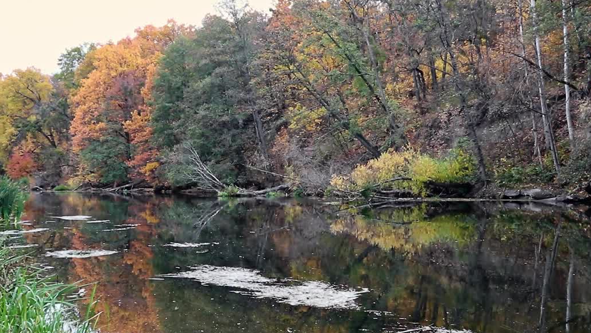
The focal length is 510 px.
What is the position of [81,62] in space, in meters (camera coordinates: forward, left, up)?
(51.08, 21.06, 10.21)

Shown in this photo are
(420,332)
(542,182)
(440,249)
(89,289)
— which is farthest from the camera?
(542,182)

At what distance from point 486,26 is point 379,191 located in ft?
29.9

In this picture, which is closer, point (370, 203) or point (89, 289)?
point (89, 289)

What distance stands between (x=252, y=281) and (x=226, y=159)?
23.6 m

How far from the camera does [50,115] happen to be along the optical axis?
44476 millimetres

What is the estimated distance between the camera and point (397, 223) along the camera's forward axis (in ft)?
47.1

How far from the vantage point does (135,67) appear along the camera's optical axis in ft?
126

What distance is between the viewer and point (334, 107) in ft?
82.2

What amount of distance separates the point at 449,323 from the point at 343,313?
1.22m

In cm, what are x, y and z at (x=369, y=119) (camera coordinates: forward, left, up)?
(2443, -353, 221)

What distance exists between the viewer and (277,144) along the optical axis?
3073 centimetres

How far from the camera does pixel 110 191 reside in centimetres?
3952

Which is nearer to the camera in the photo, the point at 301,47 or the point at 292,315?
the point at 292,315

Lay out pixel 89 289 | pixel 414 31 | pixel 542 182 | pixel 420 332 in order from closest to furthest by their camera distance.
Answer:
1. pixel 420 332
2. pixel 89 289
3. pixel 542 182
4. pixel 414 31

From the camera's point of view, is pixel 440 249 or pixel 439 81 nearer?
pixel 440 249

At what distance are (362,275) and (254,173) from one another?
23.0 m

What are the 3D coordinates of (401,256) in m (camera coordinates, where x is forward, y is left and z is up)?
(9.48, -1.97, -1.67)

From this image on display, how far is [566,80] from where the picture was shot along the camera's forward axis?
685 inches

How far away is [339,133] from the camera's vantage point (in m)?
26.5

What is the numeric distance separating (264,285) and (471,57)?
705 inches

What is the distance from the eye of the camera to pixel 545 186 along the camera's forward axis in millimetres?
18688

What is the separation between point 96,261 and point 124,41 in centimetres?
3879
